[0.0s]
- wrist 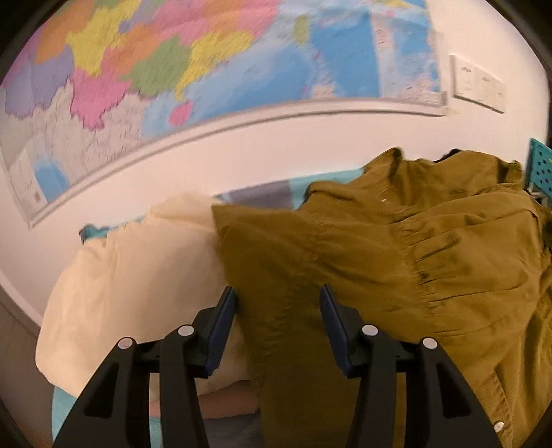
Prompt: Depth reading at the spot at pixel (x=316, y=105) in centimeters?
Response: 23.5 cm.

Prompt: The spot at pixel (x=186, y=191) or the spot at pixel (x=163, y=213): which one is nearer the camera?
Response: The spot at pixel (x=163, y=213).

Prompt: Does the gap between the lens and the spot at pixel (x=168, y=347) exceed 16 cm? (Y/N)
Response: N.

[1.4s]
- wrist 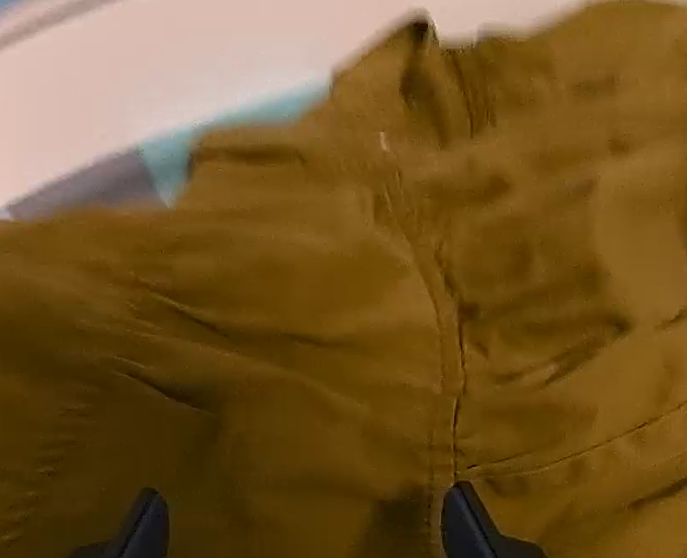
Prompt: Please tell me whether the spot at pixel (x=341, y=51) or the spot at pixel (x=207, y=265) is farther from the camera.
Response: The spot at pixel (x=341, y=51).

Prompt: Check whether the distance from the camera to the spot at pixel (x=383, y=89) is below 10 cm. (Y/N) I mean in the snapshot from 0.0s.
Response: N.

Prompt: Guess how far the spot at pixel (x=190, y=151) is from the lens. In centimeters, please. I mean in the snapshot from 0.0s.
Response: 25.5 cm.

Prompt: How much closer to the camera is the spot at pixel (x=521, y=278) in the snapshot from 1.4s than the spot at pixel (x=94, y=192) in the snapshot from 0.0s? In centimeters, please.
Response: 6.4 cm.

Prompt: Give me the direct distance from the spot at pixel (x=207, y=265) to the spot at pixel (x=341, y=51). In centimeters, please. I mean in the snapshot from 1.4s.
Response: 18.1 cm.

